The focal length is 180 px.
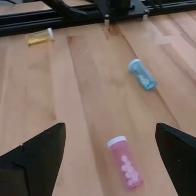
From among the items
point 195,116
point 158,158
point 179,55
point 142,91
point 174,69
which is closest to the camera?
point 158,158

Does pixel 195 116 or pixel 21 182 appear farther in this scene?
pixel 195 116

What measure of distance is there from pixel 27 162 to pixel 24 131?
22.9 cm

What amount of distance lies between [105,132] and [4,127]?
0.517 feet

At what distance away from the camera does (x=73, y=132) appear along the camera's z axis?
0.268m

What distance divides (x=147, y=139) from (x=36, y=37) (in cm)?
33.4

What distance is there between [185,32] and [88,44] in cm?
24.7

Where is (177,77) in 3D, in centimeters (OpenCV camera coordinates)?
(15.3, -3.9, 34.1)

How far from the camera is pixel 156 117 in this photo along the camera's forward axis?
0.283m

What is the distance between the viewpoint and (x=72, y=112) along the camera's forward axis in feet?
0.958

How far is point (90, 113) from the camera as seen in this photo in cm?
28.9

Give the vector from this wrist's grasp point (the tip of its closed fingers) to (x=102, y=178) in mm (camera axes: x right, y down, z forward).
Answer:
(-4, 85, 116)

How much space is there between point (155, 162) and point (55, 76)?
23.4cm

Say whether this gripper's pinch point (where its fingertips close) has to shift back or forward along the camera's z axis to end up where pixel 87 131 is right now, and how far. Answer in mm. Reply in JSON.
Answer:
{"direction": "forward", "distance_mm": 160}

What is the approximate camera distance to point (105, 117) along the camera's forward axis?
28.4 cm

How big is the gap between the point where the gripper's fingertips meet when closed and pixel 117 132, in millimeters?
163

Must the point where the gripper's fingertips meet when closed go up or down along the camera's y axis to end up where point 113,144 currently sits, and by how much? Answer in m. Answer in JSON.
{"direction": "down", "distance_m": 0.041}

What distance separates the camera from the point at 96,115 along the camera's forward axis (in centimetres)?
28.8

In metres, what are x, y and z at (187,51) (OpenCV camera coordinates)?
(0.197, -0.102, 0.391)

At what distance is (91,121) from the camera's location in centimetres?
27.9

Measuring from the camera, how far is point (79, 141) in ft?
0.846

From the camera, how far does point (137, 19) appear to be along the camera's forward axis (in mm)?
484

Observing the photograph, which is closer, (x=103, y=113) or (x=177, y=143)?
(x=177, y=143)

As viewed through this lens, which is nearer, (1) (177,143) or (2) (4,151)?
(1) (177,143)

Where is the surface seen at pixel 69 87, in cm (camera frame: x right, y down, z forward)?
(-5.2, -2.0, 32.7)

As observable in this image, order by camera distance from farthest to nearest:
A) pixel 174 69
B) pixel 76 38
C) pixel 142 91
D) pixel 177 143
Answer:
pixel 76 38
pixel 174 69
pixel 142 91
pixel 177 143

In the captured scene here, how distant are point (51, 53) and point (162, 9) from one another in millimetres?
333
